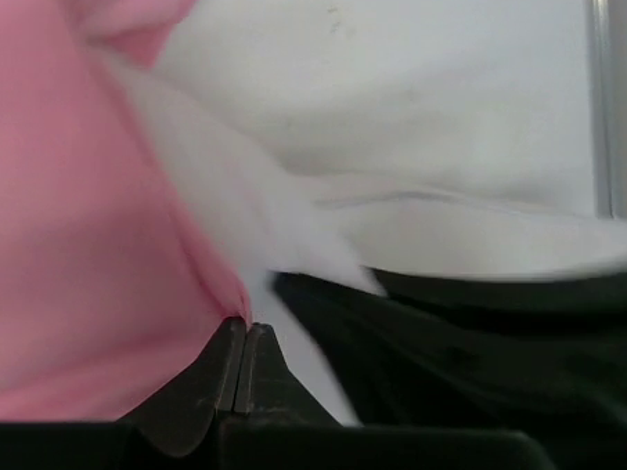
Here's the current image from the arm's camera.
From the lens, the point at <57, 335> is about 278 millimetres away.
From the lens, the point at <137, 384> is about 294 millimetres away.
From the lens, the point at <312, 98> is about 407 millimetres away.
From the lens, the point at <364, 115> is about 433 millimetres away.
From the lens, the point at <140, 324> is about 294 millimetres away.
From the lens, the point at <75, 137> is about 274 millimetres away.
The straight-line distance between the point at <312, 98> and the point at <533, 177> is 264 millimetres.
